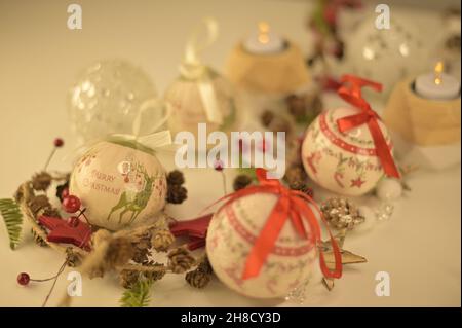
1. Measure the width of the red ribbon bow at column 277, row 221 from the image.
7.0 centimetres
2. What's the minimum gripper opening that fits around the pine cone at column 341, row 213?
2.4 centimetres
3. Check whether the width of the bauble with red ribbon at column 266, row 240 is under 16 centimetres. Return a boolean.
True
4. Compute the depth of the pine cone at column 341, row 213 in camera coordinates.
64.9 centimetres
